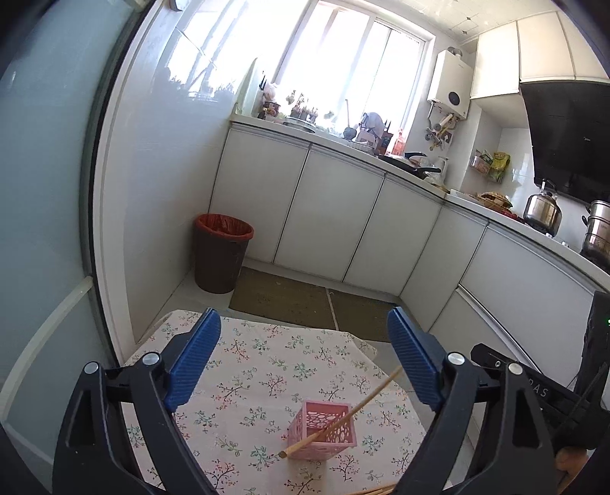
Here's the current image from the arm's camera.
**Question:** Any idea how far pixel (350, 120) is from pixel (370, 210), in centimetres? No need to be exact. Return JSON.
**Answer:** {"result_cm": 86}

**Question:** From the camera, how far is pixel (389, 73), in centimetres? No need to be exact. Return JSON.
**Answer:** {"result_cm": 144}

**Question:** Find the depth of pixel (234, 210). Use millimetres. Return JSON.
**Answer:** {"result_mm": 1143}

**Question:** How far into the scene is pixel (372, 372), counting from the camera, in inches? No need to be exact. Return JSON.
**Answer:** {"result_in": 20}

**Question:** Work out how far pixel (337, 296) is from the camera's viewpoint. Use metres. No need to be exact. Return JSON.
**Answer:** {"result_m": 1.34}

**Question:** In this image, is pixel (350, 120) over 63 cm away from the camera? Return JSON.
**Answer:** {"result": true}

